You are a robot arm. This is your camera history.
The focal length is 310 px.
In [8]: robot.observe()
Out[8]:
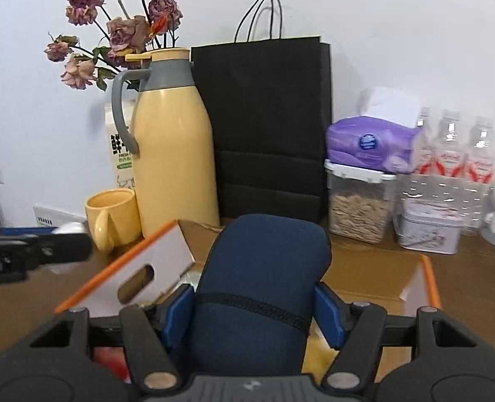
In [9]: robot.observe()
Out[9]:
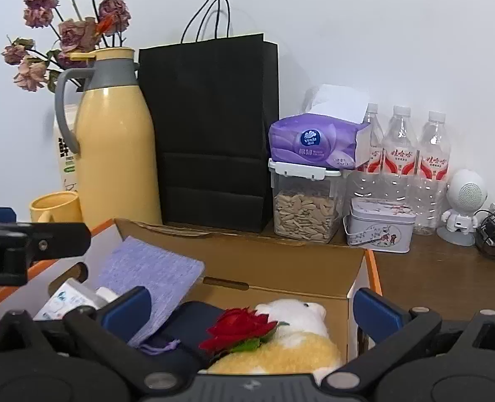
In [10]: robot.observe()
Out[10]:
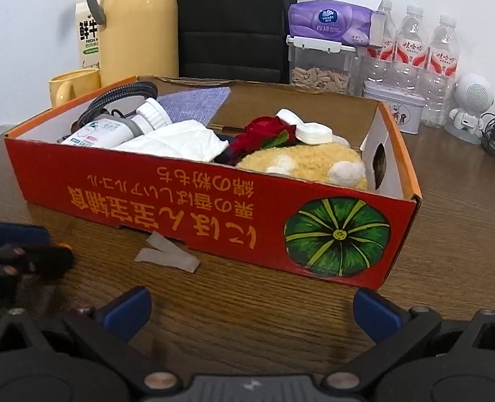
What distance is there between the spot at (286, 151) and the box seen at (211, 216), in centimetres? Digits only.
7.5
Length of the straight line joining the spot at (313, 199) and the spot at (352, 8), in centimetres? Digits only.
38.6
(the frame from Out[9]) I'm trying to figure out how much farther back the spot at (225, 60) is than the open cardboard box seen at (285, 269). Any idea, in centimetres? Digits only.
11.5
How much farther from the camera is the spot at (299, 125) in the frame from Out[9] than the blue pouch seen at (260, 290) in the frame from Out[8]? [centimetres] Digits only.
32.8
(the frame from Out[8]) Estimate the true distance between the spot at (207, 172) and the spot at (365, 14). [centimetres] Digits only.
41.3
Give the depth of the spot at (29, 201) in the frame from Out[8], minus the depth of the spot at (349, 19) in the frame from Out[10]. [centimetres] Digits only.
77.9
